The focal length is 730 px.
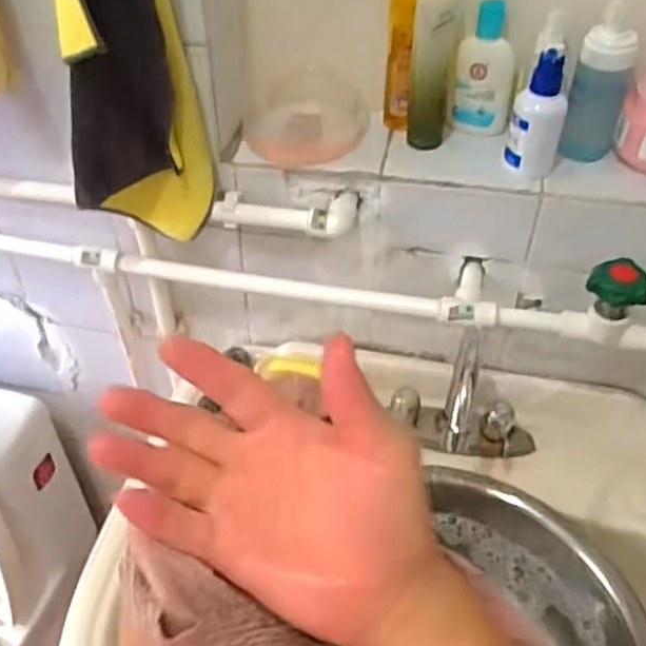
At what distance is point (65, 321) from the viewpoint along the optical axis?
995 millimetres

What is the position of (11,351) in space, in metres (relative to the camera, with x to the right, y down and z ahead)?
(-0.453, 0.041, 1.040)

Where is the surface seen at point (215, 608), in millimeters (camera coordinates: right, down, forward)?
(-47, 125, 317)

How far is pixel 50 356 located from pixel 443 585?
0.83 metres

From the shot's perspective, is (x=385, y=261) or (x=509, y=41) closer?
(x=509, y=41)

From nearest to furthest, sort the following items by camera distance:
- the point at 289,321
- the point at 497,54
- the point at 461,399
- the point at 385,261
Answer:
1. the point at 461,399
2. the point at 497,54
3. the point at 385,261
4. the point at 289,321

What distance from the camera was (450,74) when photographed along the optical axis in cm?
70.5

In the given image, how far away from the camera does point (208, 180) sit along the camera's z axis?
2.346 ft

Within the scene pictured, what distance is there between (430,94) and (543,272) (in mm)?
215

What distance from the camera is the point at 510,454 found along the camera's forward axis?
81.3cm

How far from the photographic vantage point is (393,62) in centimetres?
71.3

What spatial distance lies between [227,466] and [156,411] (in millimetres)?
42

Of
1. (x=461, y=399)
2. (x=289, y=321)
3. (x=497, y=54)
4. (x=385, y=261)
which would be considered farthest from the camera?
(x=289, y=321)

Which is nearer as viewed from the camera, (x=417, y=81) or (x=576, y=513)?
(x=417, y=81)

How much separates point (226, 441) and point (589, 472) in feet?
1.90

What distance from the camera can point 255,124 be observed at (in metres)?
0.77

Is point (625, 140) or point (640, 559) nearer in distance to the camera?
point (625, 140)

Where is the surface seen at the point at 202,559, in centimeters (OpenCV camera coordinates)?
(-5.3, 10.5, 32.2)

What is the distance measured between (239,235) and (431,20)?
298 millimetres

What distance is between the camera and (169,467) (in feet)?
1.09

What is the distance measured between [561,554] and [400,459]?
0.55 m

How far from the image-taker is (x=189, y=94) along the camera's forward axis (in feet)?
2.16

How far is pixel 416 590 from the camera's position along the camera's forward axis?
31.6cm
